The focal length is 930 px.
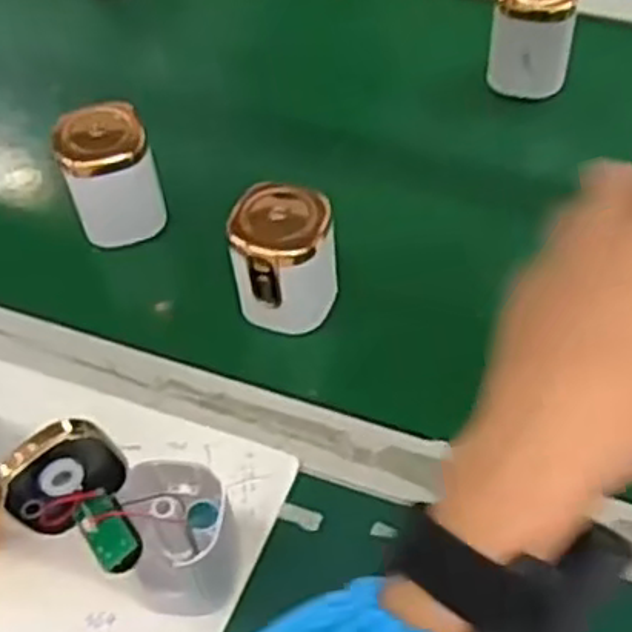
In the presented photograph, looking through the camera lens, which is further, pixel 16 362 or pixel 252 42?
pixel 252 42

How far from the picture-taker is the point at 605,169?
401 millimetres

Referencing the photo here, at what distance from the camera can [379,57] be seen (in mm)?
749

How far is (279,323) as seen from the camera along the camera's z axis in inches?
22.12

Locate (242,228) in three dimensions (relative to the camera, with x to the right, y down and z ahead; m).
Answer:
(-0.040, -0.047, 0.519)

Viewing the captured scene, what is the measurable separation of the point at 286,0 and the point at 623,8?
0.27 m

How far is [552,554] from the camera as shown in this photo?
0.29 meters

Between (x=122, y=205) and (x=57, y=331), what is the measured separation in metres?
0.09

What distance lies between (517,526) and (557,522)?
13mm

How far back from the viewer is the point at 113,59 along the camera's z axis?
2.557 ft

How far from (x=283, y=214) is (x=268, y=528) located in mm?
175

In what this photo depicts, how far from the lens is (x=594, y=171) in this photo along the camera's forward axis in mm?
402

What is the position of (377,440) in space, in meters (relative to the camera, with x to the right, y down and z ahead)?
(0.034, 0.070, 0.513)

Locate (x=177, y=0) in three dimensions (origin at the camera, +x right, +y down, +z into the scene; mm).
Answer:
(-115, -262, 807)

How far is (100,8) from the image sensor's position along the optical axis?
817 millimetres

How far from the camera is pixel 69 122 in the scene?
1.894 feet

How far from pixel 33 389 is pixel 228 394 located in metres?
0.11

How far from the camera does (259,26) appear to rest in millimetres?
782

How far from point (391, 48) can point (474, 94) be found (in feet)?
0.27
